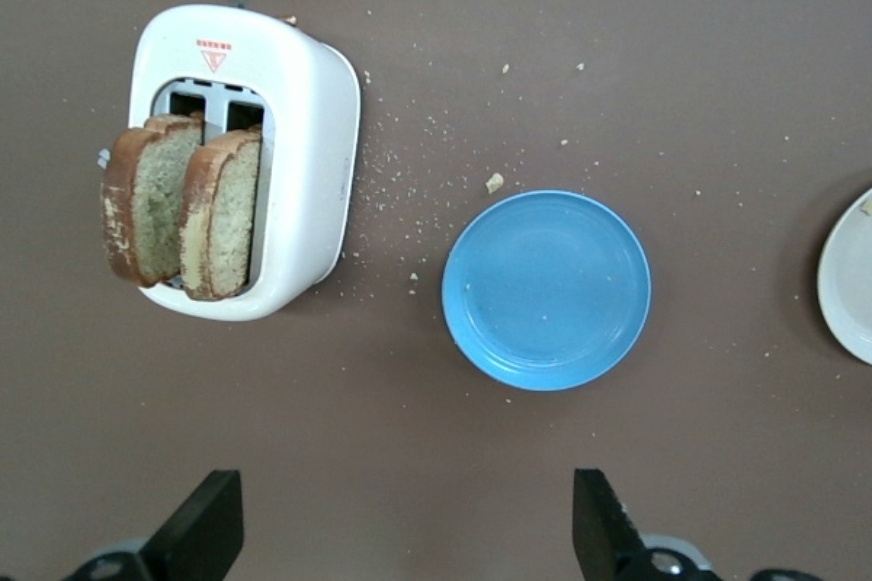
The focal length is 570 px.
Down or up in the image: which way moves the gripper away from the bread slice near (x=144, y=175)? down
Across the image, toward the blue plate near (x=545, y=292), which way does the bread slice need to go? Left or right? right
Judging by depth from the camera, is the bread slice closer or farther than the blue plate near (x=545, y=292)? closer
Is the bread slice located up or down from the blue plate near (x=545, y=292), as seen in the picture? up
